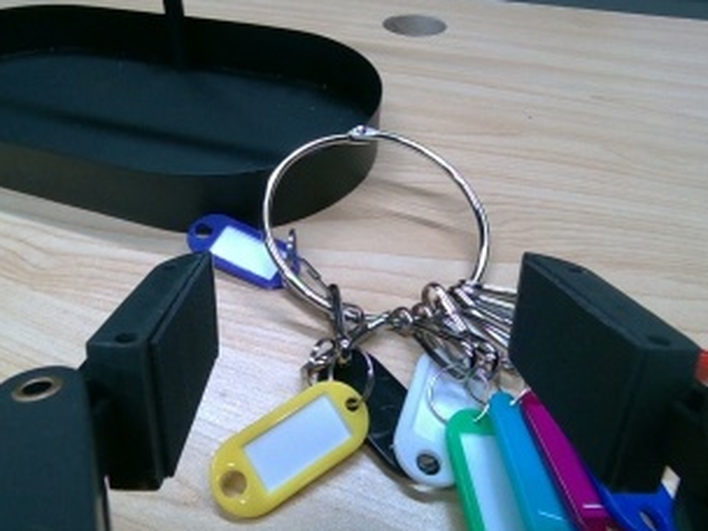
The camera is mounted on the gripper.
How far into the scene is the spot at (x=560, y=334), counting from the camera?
The camera is 8.8 centimeters from the spot at (x=560, y=334).
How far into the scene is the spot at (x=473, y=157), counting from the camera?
The camera is 26.3 centimeters from the spot at (x=473, y=157).
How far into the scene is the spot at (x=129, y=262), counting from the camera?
The camera is 19.8 centimeters from the spot at (x=129, y=262).
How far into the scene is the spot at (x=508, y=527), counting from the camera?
The camera is 12.4 centimeters from the spot at (x=508, y=527).
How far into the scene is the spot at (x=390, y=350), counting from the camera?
The camera is 17.0 centimeters from the spot at (x=390, y=350).
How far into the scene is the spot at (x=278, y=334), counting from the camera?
The camera is 17.5 centimeters from the spot at (x=278, y=334).
